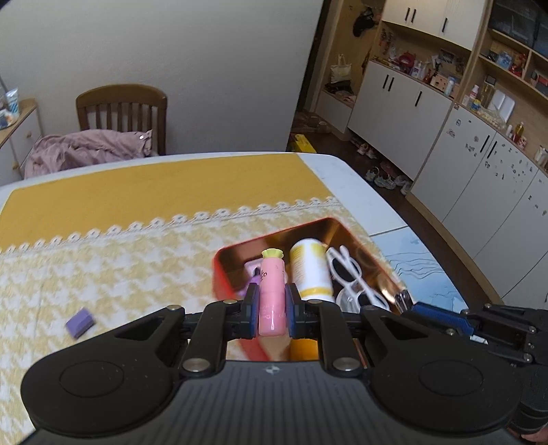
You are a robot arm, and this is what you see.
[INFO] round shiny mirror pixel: not in this picture
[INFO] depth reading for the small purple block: 216 mm
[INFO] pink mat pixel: pink mat not visible
